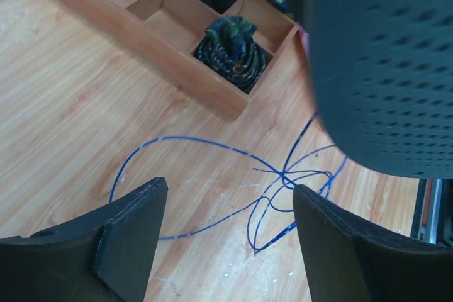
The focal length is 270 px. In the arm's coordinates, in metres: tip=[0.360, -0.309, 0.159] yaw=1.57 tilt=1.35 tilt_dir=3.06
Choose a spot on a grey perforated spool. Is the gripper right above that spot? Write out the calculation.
Grey perforated spool: at (385, 99)
Going straight down, the gripper lands at: (184, 233)
Error right in the image ≈ 0.008 m
Error up in the image ≈ -0.009 m, after correcting for the viewing angle (in raw pixels, the point is above the landing spot)
Image right, in the arm's axes = (cos(yaw), sin(yaw)) = (cos(1.57), sin(1.57)) = (0.001, 1.000)
Image up, in the arm's axes = (-sin(yaw), cos(yaw)) = (-1.000, 0.001)
Move = error right · image right + error up · image up = 0.008 · (0.001, 1.000) + (-0.009) · (-1.000, 0.001) = (0.009, 0.008) m
Goal = tip + move = (0.360, -0.309) + (0.009, 0.008) = (0.369, -0.301) m
Length of the move = √(0.009² + 0.008²) = 0.012 m
Lined up (within 0.02 m)? 0.012 < 0.02, so yes
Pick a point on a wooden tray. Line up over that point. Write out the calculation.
Wooden tray: at (165, 20)
Going straight down, the gripper lands at: (184, 233)
Error right in the image ≈ -0.055 m
Error up in the image ≈ 0.276 m
Image right, in the arm's axes = (cos(yaw), sin(yaw)) = (cos(1.57), sin(1.57)) = (0.001, 1.000)
Image up, in the arm's axes = (-sin(yaw), cos(yaw)) = (-1.000, 0.001)
Move = error right · image right + error up · image up = -0.055 · (0.001, 1.000) + 0.276 · (-1.000, 0.001) = (-0.276, -0.055) m
Goal = tip + move = (0.360, -0.309) + (-0.276, -0.055) = (0.084, -0.364) m
Length of the move = √((-0.276)² + (-0.055)²) = 0.281 m
Lined up already (within 0.02 m)? 0.281 ≥ 0.02, so no
